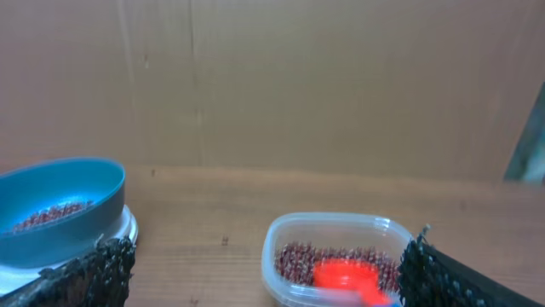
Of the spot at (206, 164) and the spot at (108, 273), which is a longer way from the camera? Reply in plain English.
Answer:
The spot at (206, 164) is deeper.
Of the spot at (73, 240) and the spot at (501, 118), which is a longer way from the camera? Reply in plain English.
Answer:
The spot at (501, 118) is deeper.
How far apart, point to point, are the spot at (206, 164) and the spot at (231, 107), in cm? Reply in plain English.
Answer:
Around 14.6 cm, point to point.
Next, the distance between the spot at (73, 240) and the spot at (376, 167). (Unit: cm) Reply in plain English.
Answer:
Looks like 53.8 cm.
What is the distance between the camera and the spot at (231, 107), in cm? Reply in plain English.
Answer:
About 57.6 cm from the camera.
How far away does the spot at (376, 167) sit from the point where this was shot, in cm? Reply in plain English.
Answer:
It's 59.7 cm away.
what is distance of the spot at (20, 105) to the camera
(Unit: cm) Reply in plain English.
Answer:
The spot at (20, 105) sits about 61.7 cm away.
